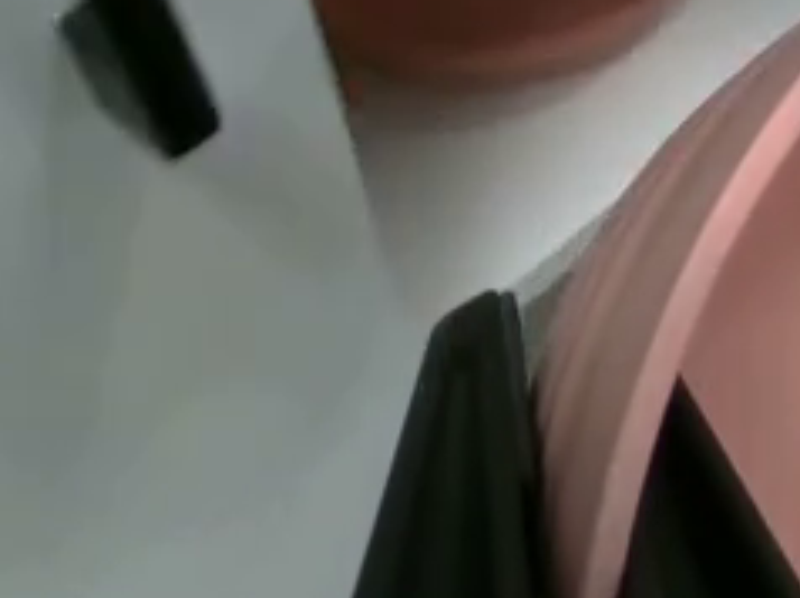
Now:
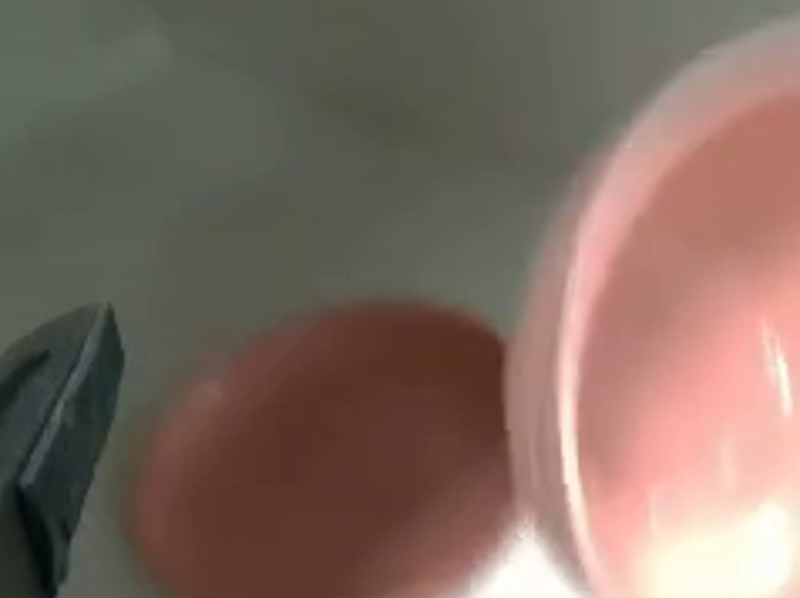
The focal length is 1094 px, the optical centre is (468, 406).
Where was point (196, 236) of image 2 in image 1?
out of view
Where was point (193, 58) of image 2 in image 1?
out of view
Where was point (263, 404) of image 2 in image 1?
out of view
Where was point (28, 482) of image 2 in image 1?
on the gripper
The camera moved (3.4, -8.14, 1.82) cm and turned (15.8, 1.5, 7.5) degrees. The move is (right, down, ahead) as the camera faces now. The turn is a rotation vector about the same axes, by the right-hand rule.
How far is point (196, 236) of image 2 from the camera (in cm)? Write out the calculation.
Same point in image 1: out of view, so can't triangulate
Depth ~ 58.7 cm
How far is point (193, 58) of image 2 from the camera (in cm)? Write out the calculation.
Same point in image 1: out of view, so can't triangulate
Depth ~ 69.3 cm
